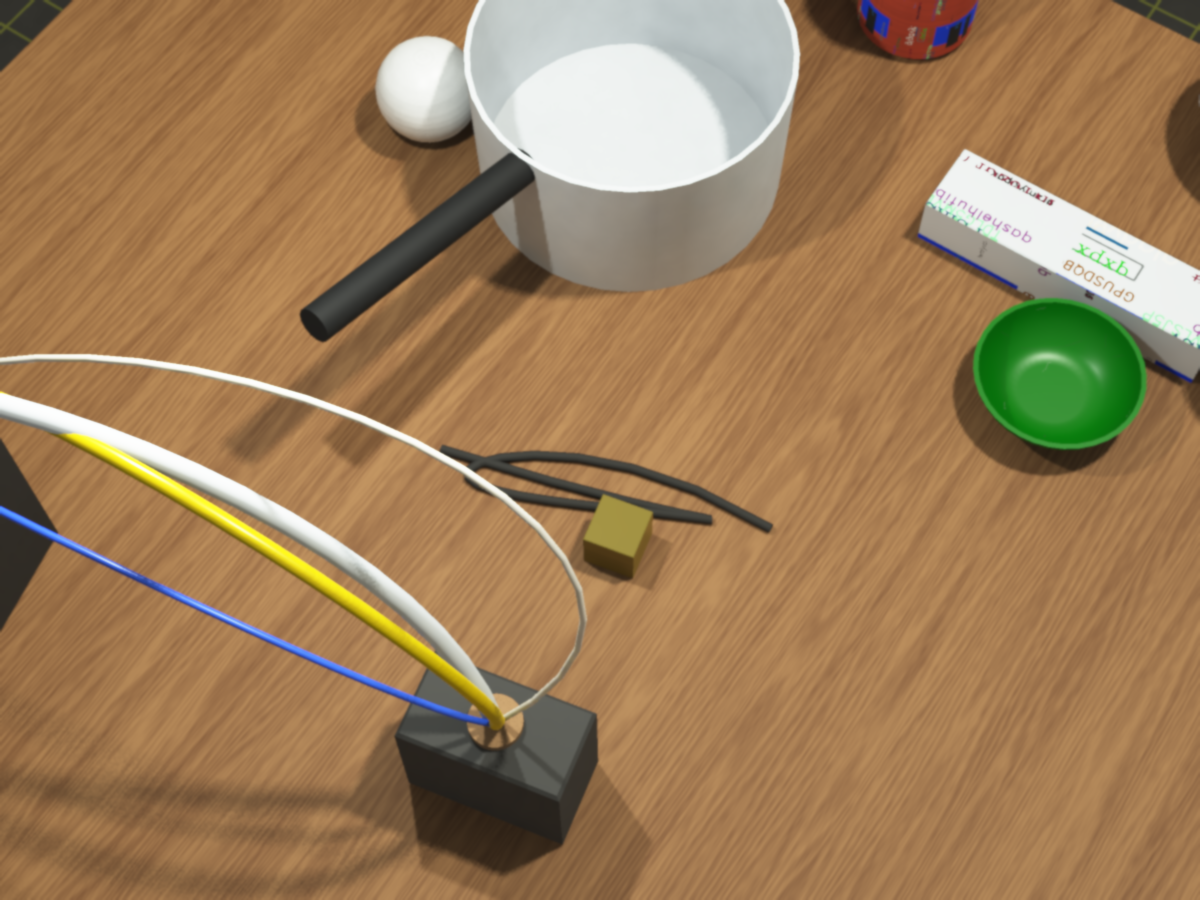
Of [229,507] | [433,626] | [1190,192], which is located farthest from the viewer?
[1190,192]

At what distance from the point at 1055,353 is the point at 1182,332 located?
3.01 inches

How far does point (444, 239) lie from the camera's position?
1.109 metres

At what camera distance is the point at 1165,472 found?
117.7cm

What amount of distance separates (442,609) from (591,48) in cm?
41.0

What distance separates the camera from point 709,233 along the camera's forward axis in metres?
1.196

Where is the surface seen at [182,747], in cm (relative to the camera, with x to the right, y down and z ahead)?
(-23.4, 16.7, 110.4)

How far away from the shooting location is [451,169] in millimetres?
1279

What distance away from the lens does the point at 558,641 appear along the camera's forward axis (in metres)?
1.131

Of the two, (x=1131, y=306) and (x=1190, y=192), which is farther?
(x=1190, y=192)

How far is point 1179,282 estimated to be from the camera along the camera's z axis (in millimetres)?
1192

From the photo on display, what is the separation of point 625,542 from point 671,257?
190mm

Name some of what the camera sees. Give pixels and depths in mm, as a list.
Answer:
- bowl (1059, 373): 1203 mm
- pot (609, 129): 1287 mm

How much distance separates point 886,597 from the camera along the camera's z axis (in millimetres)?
1142

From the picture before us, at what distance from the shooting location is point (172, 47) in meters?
1.325

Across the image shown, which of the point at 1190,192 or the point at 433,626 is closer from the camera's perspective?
the point at 433,626

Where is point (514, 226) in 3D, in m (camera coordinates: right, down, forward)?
(-0.053, -0.139, 1.228)

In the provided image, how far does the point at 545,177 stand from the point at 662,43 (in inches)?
8.54
